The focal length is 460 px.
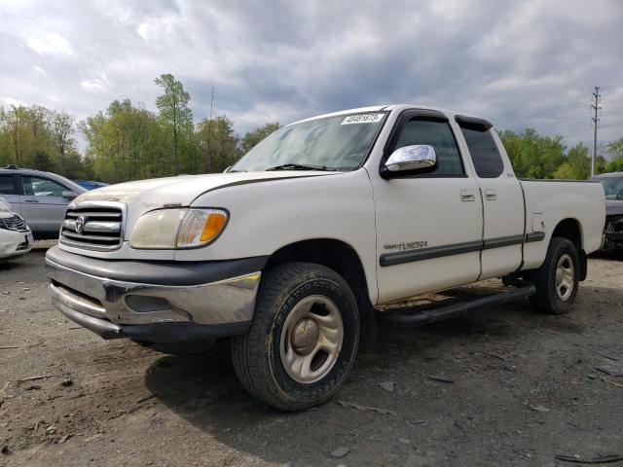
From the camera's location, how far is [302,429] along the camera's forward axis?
2467 mm

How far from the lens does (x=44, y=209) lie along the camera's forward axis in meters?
9.68

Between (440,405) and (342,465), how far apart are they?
2.90 feet

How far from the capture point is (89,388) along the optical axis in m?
3.00

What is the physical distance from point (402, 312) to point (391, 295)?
0.38 meters

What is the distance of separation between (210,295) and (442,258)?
1.88m

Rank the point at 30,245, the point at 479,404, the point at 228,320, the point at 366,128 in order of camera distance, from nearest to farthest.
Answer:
the point at 228,320 → the point at 479,404 → the point at 366,128 → the point at 30,245

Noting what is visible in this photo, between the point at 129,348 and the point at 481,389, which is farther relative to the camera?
the point at 129,348

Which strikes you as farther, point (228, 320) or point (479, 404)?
point (479, 404)

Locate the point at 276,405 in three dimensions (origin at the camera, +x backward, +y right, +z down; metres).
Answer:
(-2.54, -0.19, 0.94)

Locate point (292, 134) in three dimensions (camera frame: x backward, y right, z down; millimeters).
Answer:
(-3963, -162, -845)

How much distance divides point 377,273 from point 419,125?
137 cm

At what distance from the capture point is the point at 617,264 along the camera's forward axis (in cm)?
841

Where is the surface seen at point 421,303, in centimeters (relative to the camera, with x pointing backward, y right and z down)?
(-523, 125, 79)

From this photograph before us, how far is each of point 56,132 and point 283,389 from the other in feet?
208

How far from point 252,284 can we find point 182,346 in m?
0.51

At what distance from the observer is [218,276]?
7.42 feet

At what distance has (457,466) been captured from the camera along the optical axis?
2.13m

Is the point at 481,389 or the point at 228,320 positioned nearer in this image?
the point at 228,320

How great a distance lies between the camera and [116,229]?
2516 mm

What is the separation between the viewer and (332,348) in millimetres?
2768

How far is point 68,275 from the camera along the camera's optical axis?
105 inches

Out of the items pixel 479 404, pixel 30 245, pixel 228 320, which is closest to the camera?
pixel 228 320
